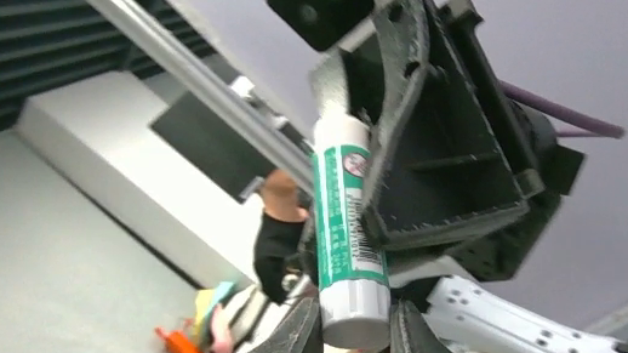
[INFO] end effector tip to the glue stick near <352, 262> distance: 14 mm
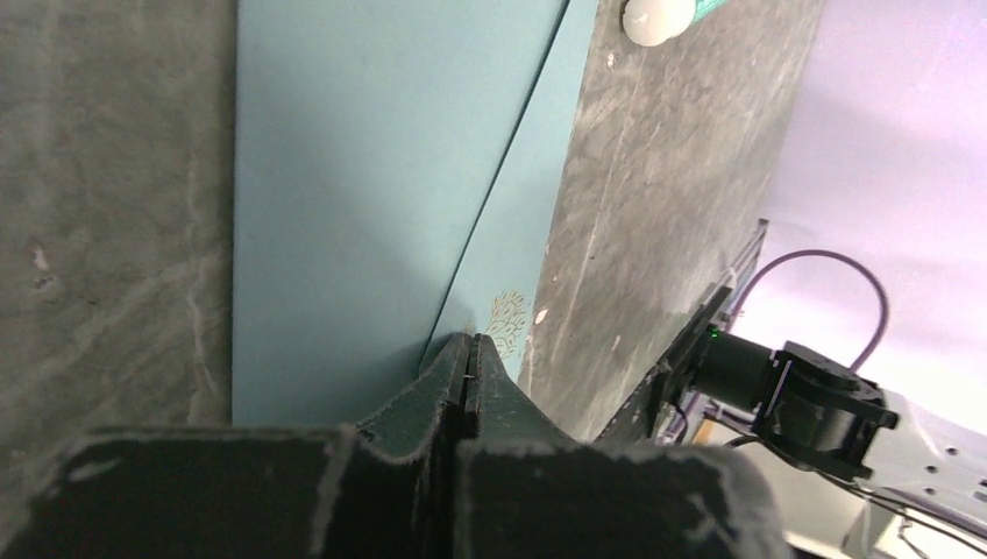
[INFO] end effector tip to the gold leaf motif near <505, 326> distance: 25 mm
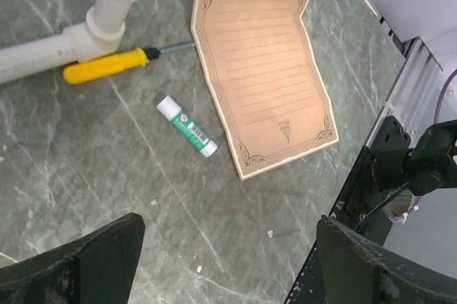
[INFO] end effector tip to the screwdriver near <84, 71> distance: 257 mm
